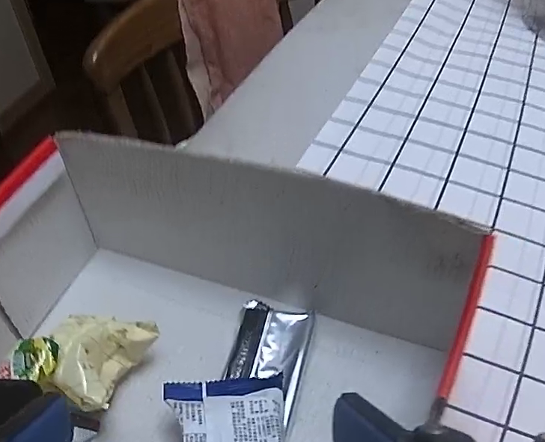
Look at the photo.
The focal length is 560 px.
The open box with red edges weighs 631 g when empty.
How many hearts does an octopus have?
An octopus has three hearts.
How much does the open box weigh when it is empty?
631 g
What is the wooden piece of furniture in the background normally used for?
Sitting on
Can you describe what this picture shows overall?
An open box with pale insides and red edges holds a few small wrapped items, including a silver one and a crumpled pale yellow one. Next to it is a white surface with a dark grid pattern. A wooden chair with a pinkish cloth over it stands in the background.
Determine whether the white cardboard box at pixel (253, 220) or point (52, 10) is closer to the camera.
white cardboard box at pixel (253, 220)
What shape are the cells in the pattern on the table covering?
They are four-sided cells formed by crossing dark lines, like a grid.
